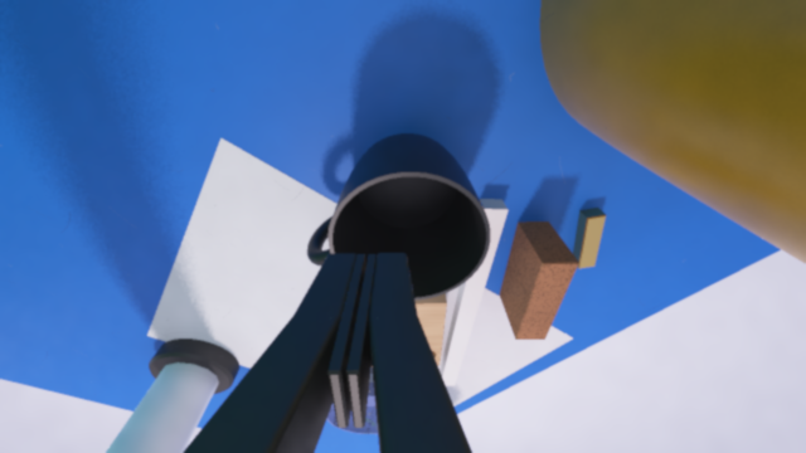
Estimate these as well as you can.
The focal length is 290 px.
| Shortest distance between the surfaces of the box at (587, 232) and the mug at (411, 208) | 9.8 centimetres |
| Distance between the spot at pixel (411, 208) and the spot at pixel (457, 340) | 16.3 centimetres |
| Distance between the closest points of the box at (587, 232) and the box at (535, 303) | 2.3 centimetres |
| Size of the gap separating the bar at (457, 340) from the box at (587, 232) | 6.4 centimetres |
